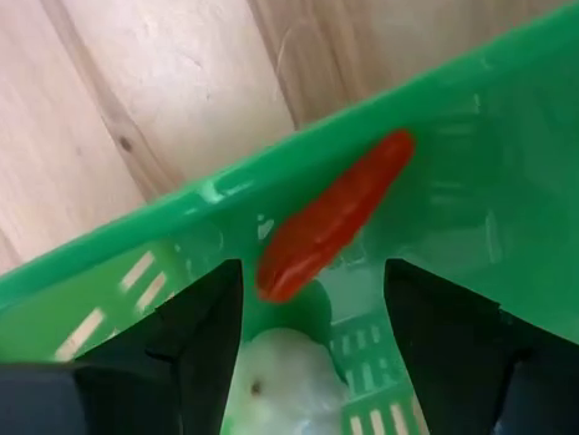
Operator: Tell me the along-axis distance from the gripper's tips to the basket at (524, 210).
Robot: It's 10 millimeters.
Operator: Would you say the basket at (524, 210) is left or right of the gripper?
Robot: right
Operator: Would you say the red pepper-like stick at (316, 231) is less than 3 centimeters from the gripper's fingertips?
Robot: Yep
